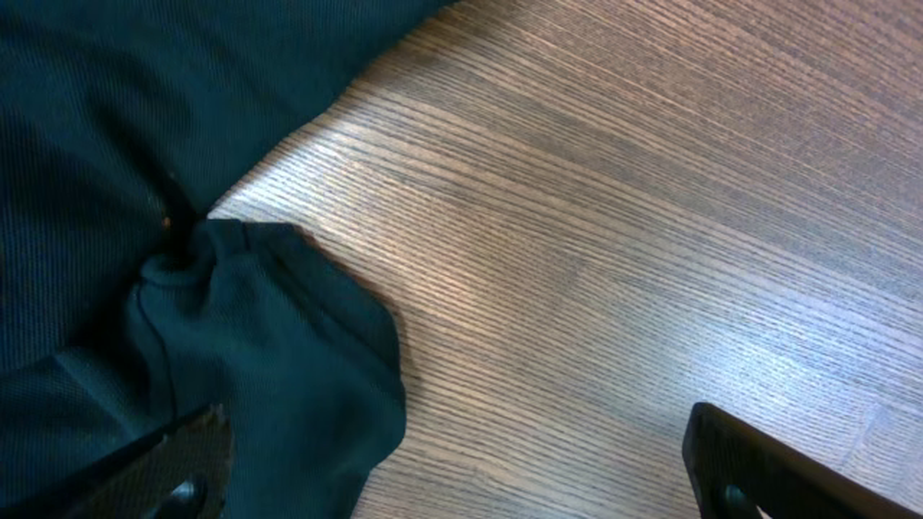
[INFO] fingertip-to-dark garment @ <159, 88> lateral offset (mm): 89 to the left
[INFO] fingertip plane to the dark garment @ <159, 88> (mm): 74
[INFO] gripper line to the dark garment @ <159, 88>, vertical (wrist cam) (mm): 58 up
